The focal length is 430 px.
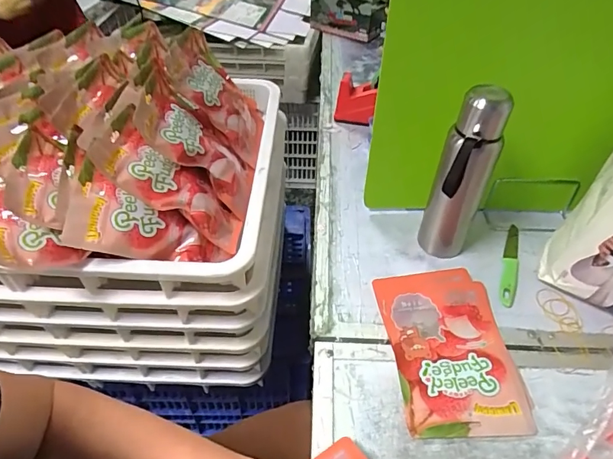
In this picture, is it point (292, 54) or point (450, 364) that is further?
point (292, 54)

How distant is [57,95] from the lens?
0.616m

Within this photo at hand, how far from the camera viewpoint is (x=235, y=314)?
0.624m

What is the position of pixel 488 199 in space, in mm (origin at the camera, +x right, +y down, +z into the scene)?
(329, -55, 782)

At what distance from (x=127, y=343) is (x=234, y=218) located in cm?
25.8

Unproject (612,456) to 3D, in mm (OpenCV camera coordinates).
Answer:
(350, 260, 496)

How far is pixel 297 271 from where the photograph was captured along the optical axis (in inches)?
39.09

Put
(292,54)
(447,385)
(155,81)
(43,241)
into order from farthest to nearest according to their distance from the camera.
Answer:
(292,54) → (155,81) → (447,385) → (43,241)

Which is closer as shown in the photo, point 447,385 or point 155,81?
point 447,385

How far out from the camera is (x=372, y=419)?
21.20 inches

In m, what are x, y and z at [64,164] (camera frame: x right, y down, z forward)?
(-0.312, -0.084, 0.557)

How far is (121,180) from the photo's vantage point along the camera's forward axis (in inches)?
20.15

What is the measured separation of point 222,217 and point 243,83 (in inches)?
14.35

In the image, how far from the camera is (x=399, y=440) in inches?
20.46

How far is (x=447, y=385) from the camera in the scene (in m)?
0.559

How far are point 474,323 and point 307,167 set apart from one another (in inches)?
46.13

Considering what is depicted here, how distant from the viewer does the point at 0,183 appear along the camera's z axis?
544 millimetres

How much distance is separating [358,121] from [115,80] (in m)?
0.526

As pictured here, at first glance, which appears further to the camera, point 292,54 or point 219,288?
point 292,54

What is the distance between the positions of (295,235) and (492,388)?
610 millimetres

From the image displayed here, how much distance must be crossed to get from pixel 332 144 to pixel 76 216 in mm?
572

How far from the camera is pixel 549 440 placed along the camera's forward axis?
0.520 metres

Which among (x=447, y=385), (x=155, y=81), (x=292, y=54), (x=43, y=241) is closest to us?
(x=43, y=241)
